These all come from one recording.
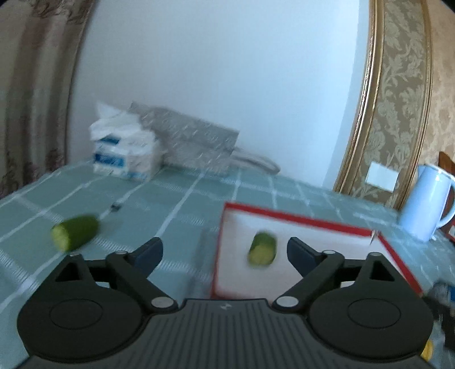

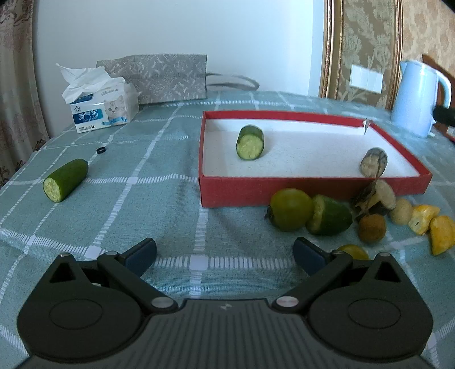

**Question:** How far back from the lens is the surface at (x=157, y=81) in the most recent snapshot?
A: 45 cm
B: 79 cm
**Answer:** A

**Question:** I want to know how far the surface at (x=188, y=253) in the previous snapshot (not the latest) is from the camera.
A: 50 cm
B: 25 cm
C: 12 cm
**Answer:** B

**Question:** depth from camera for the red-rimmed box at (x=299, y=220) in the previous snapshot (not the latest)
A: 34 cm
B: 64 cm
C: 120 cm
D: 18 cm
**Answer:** A

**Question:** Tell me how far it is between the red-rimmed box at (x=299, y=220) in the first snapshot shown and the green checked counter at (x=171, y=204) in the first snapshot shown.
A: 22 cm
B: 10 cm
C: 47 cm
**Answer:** A

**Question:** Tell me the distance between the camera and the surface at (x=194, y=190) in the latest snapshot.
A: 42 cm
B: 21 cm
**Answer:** B

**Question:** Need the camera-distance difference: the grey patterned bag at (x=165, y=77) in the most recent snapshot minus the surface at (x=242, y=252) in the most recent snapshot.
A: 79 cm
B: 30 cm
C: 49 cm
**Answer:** B

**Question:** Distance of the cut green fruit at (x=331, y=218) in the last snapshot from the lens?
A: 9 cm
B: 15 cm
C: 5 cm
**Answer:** B

